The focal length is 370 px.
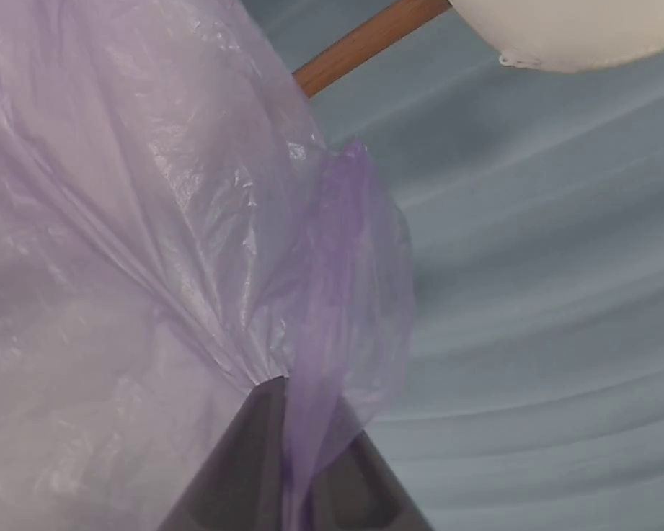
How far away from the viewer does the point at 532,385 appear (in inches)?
23.55

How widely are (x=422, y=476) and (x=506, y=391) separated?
33.2cm

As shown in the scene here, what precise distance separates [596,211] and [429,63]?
302 millimetres

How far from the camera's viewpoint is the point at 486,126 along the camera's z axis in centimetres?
39.6

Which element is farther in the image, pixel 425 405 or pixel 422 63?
pixel 425 405

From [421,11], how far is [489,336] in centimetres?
56.0

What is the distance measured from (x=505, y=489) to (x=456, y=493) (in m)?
0.120

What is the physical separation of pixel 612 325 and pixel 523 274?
0.734ft

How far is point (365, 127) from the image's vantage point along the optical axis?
0.488 metres

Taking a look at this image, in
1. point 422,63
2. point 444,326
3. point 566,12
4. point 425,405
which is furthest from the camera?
point 425,405

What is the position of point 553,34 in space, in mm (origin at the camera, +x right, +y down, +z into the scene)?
(114, -108, 150)

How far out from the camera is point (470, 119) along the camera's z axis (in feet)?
1.337

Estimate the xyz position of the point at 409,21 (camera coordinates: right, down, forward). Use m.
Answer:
(0.064, -0.180, 0.244)

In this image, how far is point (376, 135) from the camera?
18.95 inches

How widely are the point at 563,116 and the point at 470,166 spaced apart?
117 millimetres

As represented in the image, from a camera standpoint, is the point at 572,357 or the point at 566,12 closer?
the point at 566,12

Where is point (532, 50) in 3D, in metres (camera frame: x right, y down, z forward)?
(0.107, -0.104, 0.161)

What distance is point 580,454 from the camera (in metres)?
0.649

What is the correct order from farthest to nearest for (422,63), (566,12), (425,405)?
(425,405) → (422,63) → (566,12)

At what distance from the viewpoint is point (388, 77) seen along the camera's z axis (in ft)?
1.340

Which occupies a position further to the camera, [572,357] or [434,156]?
[572,357]

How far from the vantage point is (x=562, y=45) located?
0.150 m

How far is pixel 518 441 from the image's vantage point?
2.328ft
